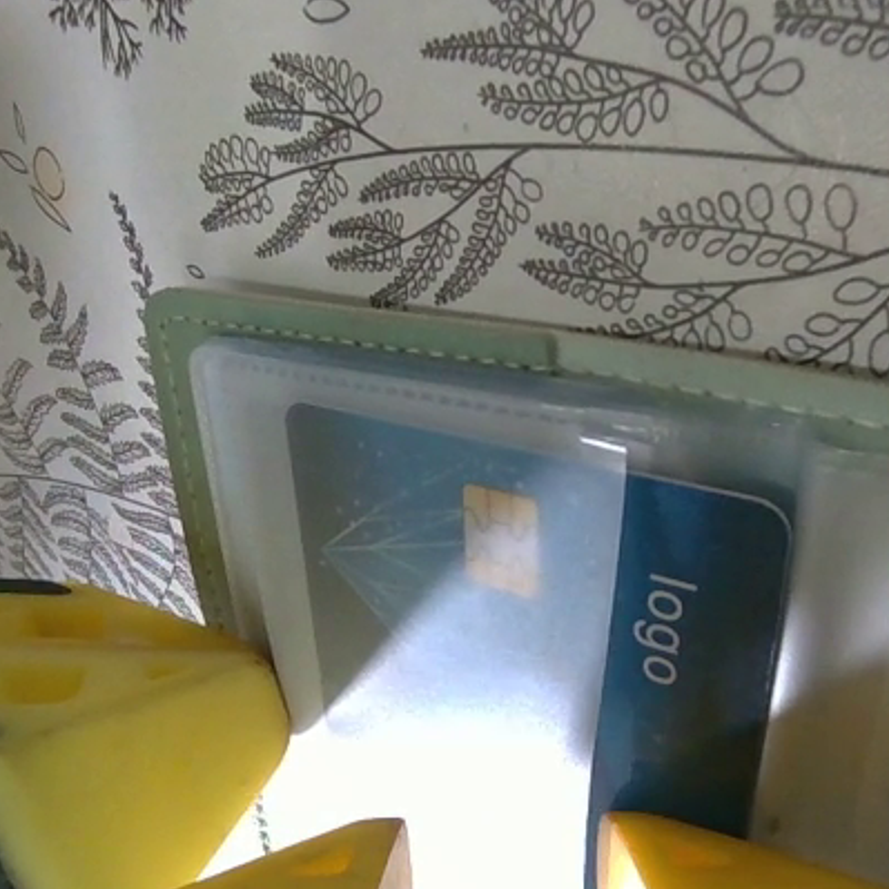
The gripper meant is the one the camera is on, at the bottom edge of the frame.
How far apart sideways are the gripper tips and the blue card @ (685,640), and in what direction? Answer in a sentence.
For the fingers to line up with the blue card @ (685,640), the hand should shift 0.6 inches right.

